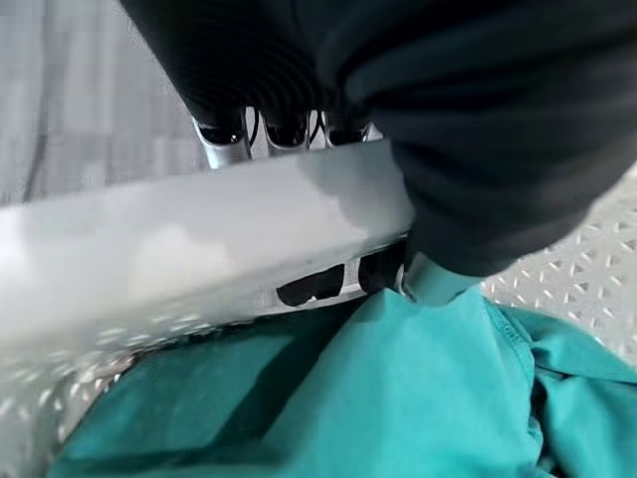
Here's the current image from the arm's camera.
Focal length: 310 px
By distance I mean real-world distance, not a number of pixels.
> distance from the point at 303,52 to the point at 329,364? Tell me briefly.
Approximately 8.4 cm.
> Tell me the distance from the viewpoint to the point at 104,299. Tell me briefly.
I'd estimate 6.2 cm.
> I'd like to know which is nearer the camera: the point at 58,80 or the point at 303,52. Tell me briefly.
That's the point at 303,52.
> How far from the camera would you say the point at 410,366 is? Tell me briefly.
Estimated at 10.4 cm.
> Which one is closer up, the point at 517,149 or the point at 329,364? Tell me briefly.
Pretty sure it's the point at 517,149.
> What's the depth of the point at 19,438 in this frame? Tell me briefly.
That's 9.1 cm.
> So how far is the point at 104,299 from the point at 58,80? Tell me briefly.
Approximately 76.9 cm.
